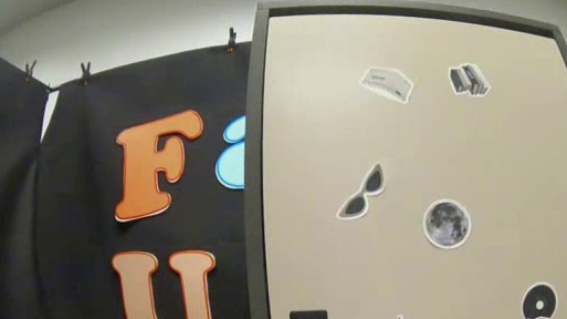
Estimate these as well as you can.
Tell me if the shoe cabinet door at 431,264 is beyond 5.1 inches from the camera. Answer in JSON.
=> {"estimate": true}
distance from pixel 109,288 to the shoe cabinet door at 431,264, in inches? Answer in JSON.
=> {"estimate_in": 34.8}
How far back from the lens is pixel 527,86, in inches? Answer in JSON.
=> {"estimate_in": 12.8}
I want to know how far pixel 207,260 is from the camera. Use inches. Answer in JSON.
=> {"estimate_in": 31.7}
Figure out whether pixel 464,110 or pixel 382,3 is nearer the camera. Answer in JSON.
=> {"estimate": "pixel 464,110"}
